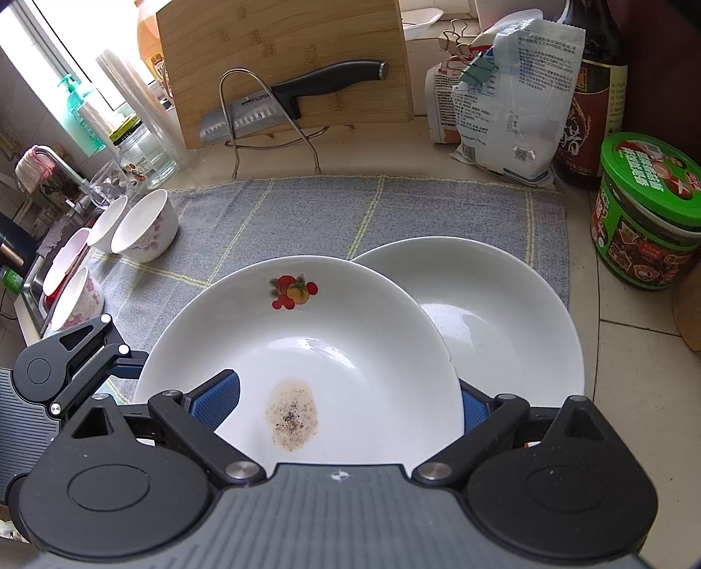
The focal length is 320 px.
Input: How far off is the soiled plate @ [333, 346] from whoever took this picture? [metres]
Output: 0.158
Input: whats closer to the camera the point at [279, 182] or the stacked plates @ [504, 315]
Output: stacked plates @ [504, 315]
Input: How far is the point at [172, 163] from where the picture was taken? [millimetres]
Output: 545
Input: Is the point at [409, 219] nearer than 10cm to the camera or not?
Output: No
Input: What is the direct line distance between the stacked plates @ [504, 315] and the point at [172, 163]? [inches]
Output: 24.6
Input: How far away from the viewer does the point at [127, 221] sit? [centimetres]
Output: 39.8
